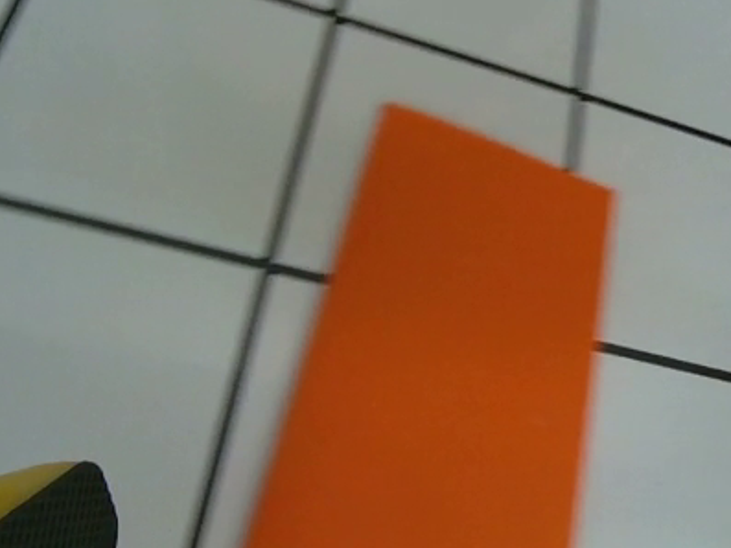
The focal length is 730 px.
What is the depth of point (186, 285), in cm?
22.3
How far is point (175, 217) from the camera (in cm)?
22.9
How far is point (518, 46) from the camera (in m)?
0.290
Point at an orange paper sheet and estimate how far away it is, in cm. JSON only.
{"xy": [409, 543], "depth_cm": 21.6}
